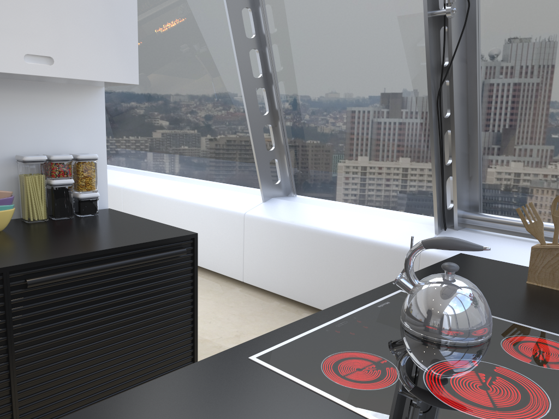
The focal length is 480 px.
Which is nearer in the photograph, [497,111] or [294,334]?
[294,334]

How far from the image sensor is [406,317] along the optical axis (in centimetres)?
120

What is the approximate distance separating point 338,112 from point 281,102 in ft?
1.81

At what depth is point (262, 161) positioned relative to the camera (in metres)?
3.95

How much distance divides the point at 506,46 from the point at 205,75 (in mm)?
2621

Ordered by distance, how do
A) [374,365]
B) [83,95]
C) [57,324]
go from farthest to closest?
[83,95] → [57,324] → [374,365]

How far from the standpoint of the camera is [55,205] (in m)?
2.34

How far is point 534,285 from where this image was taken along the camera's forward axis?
1577 mm

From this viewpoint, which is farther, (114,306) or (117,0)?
(117,0)

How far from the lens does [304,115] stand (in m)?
3.78

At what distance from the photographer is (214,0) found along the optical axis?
396 centimetres

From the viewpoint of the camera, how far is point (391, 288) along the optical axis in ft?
4.95

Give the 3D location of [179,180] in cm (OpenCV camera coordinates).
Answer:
(-105, -30, 508)

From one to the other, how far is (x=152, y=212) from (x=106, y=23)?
282cm

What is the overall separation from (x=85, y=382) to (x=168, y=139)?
3650 mm

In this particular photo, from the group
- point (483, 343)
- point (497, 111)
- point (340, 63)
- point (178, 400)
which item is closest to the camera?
point (178, 400)

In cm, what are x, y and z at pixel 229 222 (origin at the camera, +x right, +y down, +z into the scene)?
(-42, 11, 404)

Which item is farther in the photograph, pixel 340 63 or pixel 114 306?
pixel 340 63

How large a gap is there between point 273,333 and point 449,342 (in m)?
0.41

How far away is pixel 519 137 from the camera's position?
2.76m

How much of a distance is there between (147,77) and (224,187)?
147 cm

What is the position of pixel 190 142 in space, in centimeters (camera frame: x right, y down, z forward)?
(-92, -69, 496)

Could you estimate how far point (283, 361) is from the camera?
3.34 feet
